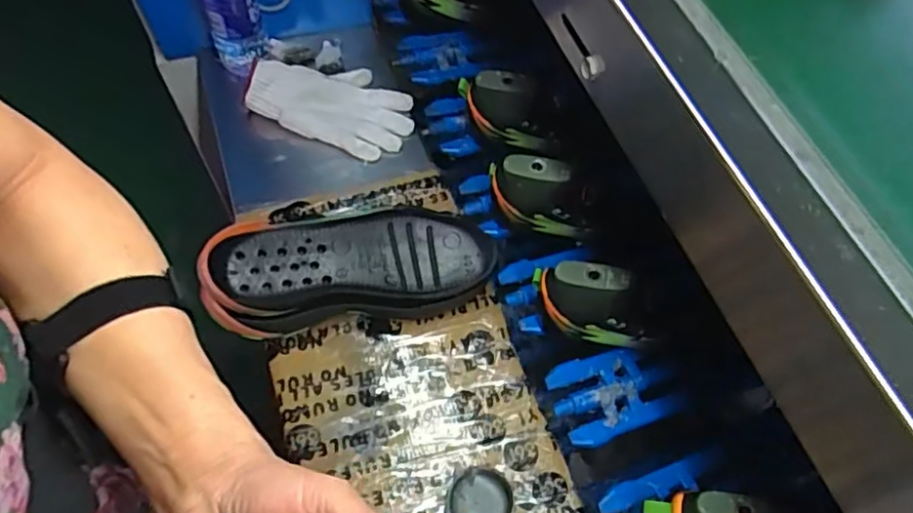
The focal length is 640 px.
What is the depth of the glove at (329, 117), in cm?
80.6
